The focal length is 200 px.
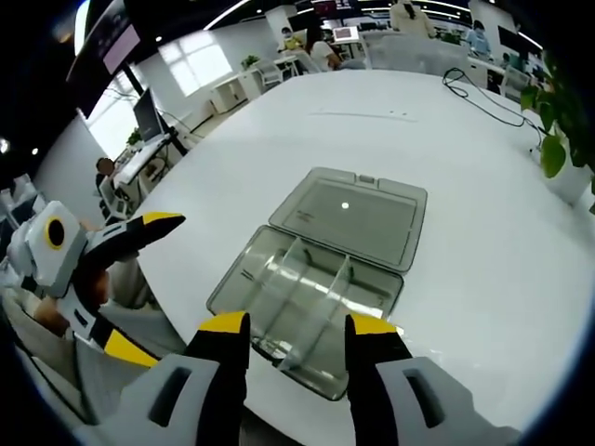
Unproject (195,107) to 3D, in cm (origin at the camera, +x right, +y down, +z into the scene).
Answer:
(-243.4, -285.1, 357.3)

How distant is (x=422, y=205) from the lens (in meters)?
0.186

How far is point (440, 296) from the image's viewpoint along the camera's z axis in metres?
0.154

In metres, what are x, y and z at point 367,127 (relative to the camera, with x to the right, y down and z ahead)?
(0.148, -0.212, 0.362)

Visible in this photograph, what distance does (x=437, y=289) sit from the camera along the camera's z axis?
0.160 meters

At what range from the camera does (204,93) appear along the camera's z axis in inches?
140.16

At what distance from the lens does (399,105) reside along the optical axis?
1.294 ft

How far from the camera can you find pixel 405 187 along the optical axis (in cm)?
20.9

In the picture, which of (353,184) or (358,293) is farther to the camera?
(353,184)

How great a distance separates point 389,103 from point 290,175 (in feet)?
1.187

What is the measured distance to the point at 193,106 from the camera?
3531mm

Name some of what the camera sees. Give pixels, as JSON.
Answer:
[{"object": "clear plastic box", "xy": [302, 297]}]

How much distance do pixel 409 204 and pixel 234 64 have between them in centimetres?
566.3

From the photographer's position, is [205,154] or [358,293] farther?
[205,154]

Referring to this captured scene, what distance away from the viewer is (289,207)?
247 millimetres

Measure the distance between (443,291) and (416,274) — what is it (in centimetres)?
3.7

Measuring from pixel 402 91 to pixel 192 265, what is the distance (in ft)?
2.392

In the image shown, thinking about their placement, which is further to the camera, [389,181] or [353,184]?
[353,184]
